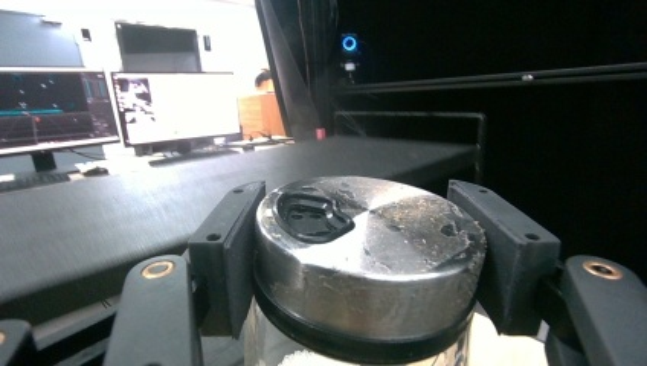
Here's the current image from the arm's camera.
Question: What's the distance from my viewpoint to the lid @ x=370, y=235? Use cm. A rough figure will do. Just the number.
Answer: 8

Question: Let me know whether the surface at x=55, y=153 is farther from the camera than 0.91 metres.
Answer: yes

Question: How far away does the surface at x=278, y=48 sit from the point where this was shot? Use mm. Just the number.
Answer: 1455

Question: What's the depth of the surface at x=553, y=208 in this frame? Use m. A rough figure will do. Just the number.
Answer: 1.07

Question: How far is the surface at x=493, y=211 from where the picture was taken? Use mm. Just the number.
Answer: 85

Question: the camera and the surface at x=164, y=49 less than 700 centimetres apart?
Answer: yes

